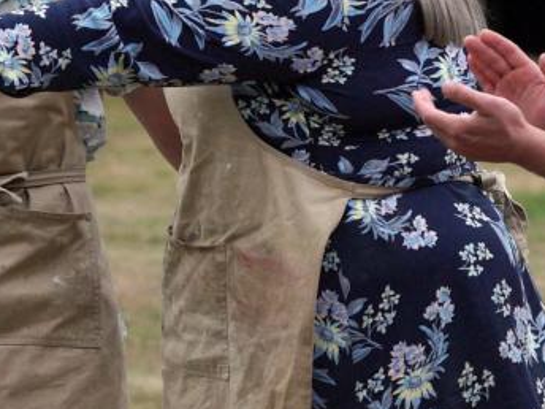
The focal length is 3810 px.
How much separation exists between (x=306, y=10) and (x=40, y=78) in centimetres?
42

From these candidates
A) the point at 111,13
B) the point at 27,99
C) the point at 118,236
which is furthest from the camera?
the point at 118,236

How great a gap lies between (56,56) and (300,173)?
0.54 meters

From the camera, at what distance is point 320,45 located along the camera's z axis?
18.3 feet

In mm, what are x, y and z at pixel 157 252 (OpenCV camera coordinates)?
(-522, 220, 17374)

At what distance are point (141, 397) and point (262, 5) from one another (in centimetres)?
690

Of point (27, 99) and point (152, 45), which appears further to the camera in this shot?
point (27, 99)

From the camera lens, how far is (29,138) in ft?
21.1

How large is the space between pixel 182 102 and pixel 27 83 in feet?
1.99

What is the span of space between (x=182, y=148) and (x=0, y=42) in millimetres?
808

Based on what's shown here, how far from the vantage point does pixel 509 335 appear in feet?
19.1

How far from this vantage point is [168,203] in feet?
64.9

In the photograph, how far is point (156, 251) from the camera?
57.6 feet

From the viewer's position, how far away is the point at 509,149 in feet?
16.5

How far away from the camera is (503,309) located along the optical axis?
5815 mm

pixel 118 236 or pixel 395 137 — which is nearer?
pixel 395 137

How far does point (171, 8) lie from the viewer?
213 inches

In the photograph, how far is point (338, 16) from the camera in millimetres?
5578

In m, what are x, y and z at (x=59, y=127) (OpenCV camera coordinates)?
(-0.36, -0.13, 6.53)

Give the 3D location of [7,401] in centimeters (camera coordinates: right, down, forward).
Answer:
(-44, 33, 639)

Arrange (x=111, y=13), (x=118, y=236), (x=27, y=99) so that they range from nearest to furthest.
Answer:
(x=111, y=13), (x=27, y=99), (x=118, y=236)

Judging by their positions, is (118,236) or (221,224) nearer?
(221,224)

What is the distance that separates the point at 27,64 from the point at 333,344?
2.31 feet
